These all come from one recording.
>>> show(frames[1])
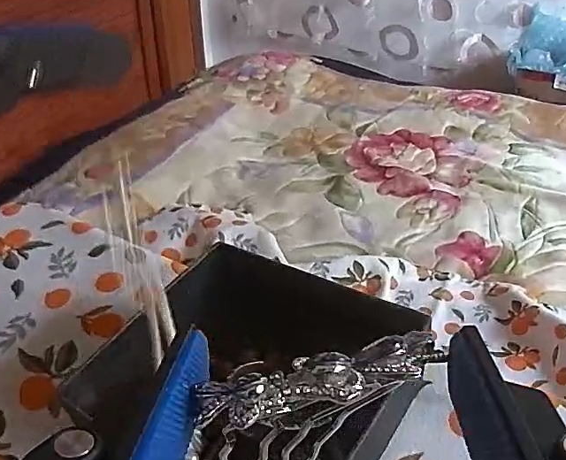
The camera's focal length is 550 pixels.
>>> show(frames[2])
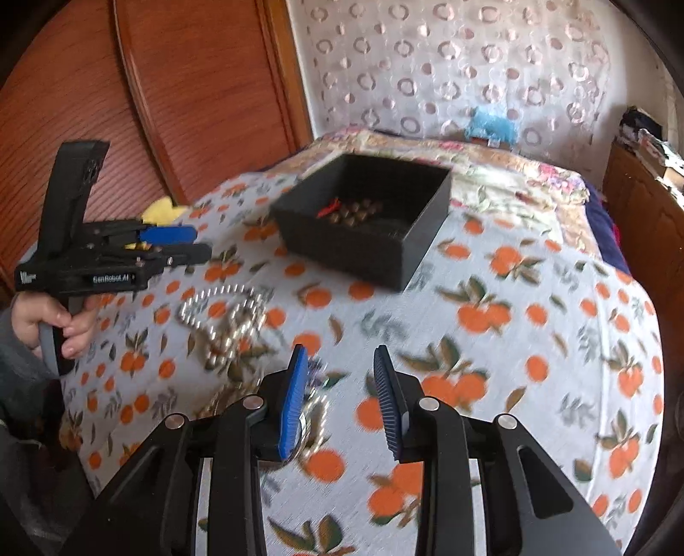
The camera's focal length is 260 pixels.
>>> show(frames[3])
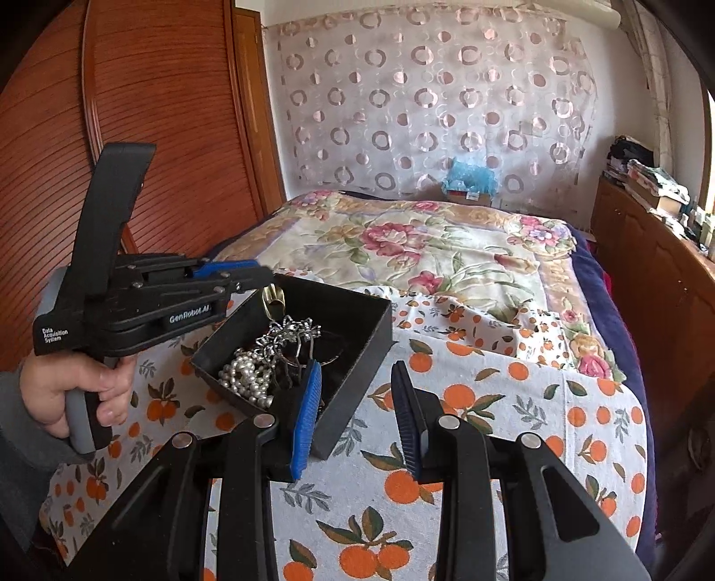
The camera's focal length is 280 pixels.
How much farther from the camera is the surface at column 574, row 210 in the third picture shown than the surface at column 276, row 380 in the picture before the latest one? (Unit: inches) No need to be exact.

53 inches

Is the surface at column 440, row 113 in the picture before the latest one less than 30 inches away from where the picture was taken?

no

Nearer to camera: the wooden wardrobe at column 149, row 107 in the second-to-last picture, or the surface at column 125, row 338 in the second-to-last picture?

the surface at column 125, row 338 in the second-to-last picture

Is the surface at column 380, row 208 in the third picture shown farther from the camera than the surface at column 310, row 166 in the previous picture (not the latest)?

yes

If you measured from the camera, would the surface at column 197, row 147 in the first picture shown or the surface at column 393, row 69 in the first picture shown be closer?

the surface at column 197, row 147 in the first picture shown

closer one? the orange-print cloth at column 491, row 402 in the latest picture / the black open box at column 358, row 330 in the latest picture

the orange-print cloth

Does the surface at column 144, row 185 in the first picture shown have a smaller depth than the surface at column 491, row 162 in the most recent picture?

yes

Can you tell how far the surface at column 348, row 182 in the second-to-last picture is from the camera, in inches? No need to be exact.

around 12 inches

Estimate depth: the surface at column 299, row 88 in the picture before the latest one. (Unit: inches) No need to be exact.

around 69 inches

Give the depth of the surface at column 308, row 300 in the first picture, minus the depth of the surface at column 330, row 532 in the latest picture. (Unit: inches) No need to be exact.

6 inches

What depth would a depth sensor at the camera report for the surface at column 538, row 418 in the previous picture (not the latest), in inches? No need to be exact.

around 5 inches

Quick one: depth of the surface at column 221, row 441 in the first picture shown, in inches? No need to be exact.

around 10 inches

